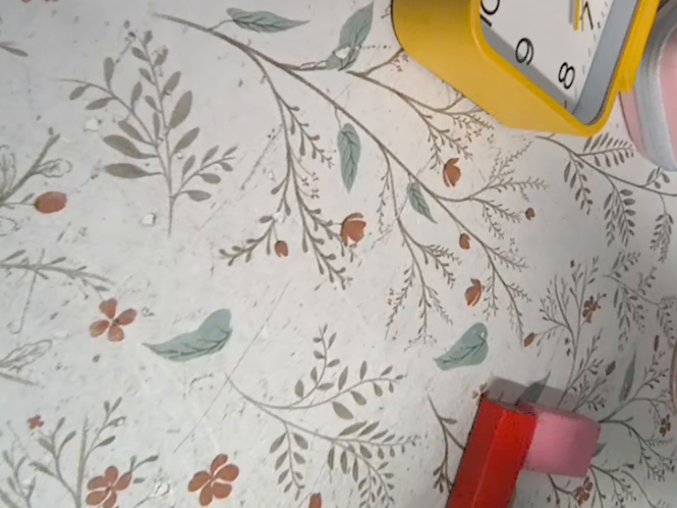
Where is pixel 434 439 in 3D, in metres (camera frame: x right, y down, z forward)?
(0.045, 0.076, 0.312)

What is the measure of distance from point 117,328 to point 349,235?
0.085 m

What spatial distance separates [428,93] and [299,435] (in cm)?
13.1

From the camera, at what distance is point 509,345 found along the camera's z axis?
329 millimetres

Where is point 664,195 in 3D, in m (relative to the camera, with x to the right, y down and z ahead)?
(0.196, -0.032, 0.387)

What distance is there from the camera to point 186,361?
0.235m

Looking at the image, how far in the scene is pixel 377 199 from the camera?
0.865 feet

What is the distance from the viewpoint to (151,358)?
22.7 cm

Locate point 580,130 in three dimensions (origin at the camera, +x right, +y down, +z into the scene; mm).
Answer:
(98, -46, 261)

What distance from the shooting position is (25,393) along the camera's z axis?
20.9 centimetres

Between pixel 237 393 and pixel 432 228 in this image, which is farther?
pixel 432 228

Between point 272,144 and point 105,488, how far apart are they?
0.111 m

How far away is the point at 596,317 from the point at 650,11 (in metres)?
0.163

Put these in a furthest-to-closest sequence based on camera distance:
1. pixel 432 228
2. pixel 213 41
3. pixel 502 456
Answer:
pixel 502 456 → pixel 432 228 → pixel 213 41

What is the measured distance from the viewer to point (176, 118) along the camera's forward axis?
213mm

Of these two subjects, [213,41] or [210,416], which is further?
[210,416]

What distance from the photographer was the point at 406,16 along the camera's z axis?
240 millimetres

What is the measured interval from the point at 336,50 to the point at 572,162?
0.151 meters

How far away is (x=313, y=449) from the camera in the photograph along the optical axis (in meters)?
0.274

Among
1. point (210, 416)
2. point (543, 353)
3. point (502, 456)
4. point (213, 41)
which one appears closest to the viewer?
point (213, 41)

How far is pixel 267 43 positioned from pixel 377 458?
0.540ft

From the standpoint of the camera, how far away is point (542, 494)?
0.372 metres

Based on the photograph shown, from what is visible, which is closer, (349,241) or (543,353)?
(349,241)
